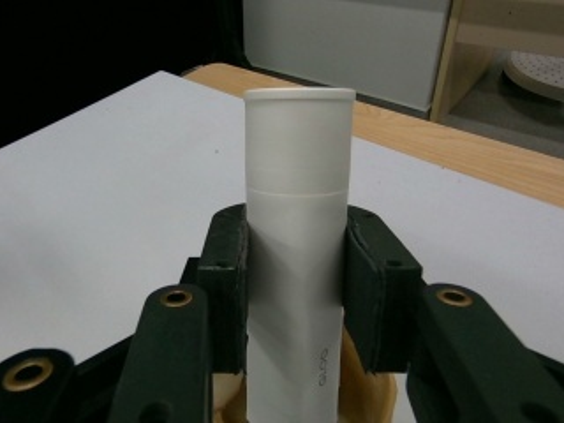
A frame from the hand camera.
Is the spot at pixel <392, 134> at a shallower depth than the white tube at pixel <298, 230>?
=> No
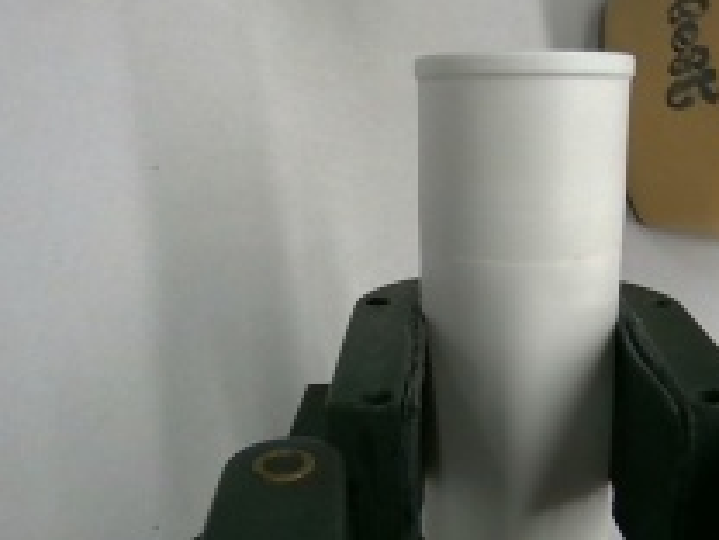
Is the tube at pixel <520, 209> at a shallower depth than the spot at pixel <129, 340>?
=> Yes
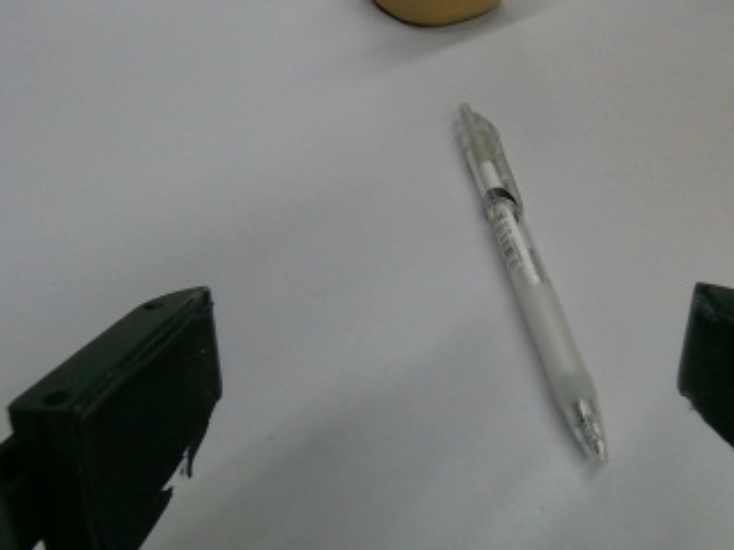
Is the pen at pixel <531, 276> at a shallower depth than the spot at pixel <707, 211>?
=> Yes
